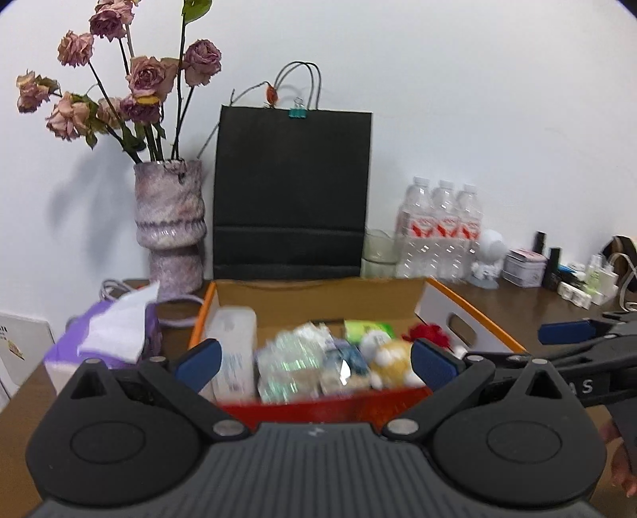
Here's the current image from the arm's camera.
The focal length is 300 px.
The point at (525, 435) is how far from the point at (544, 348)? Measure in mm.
459 mm

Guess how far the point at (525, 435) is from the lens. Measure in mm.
46 mm

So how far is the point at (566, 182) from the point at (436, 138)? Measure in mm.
492 mm

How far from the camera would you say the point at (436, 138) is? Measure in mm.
560 mm

